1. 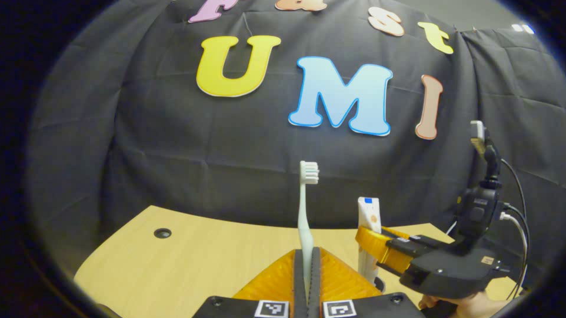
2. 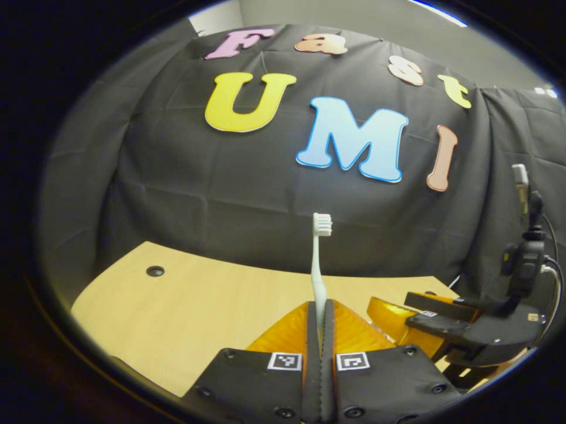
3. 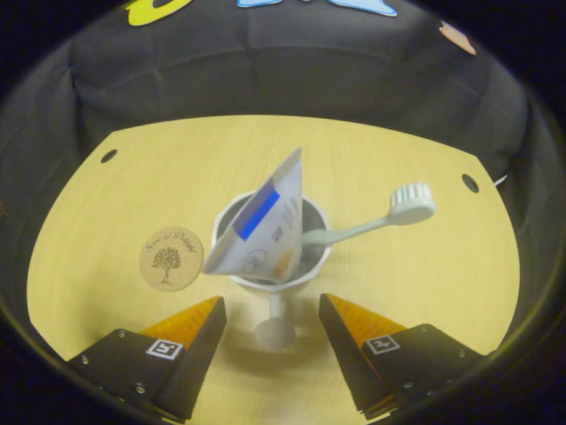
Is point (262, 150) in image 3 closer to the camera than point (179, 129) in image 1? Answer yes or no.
Yes.
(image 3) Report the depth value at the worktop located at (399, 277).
18.4 cm.
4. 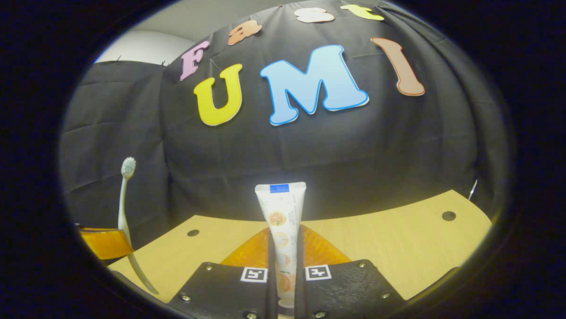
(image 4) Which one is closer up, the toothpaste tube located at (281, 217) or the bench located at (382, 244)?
The toothpaste tube.
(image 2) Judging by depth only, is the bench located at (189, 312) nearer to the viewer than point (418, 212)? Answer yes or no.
Yes.
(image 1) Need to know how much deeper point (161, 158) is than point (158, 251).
37.7 cm.
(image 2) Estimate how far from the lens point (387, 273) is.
74.3 cm.
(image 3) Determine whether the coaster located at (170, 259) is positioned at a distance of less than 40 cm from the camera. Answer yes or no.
Yes.
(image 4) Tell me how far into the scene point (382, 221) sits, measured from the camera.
31.8 cm.
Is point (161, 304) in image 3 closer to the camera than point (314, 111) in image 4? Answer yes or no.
Yes.
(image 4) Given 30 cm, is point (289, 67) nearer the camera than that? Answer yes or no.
No.
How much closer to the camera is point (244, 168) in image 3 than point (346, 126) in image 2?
35.0 cm.
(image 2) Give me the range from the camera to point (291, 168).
68.1 cm.
